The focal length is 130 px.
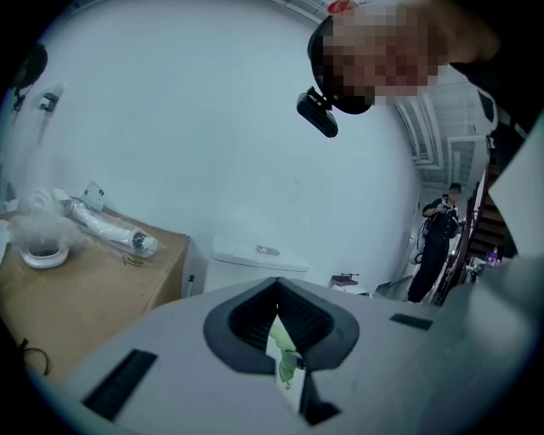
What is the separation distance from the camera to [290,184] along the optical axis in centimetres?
59.7

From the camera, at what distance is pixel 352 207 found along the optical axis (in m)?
0.80

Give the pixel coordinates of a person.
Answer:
(442, 230)

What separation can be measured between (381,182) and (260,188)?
1102mm

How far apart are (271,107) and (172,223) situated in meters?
0.67

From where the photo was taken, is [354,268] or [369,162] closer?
[369,162]

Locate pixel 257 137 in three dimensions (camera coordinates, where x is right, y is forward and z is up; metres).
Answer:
(-0.063, 0.502, 0.342)

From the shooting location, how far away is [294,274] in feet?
1.43

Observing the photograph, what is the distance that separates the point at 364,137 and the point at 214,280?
48.99 inches

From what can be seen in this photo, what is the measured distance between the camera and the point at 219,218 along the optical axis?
1.647 ft

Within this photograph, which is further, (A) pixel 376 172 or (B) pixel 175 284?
(A) pixel 376 172

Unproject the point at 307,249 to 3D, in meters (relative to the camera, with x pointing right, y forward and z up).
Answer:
(0.198, 0.704, -0.191)

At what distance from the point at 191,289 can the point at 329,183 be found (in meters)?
0.89

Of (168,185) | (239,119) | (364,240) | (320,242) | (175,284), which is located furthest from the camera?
(364,240)

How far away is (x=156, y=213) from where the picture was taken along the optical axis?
40.2 centimetres

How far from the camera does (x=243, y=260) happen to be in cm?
35.0

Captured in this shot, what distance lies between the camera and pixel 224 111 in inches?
16.89

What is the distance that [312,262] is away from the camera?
74.0 centimetres
